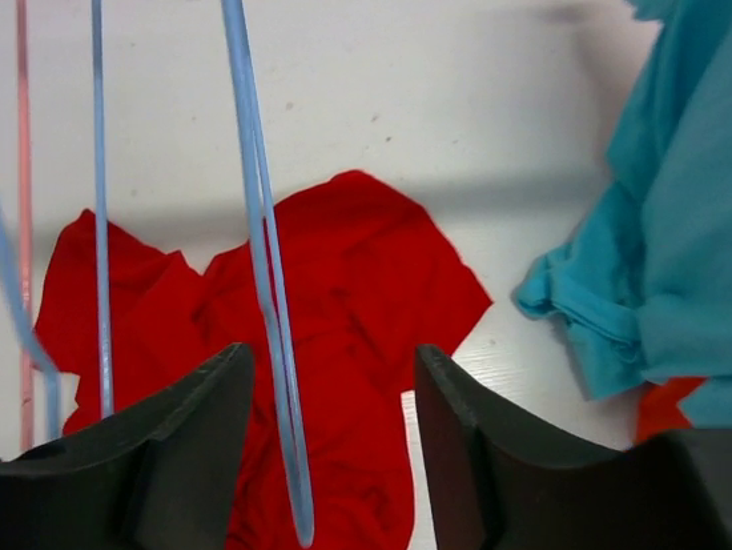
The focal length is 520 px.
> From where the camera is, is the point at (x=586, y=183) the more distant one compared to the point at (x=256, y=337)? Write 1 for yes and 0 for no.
1
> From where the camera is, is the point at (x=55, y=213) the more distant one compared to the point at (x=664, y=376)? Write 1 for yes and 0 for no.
1
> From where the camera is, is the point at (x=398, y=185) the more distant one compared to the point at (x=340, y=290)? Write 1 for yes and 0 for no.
1
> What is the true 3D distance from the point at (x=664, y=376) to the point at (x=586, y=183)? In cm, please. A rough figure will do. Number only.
22
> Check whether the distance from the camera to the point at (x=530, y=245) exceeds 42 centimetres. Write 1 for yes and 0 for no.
1
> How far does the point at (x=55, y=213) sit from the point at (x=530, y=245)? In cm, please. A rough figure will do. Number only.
47
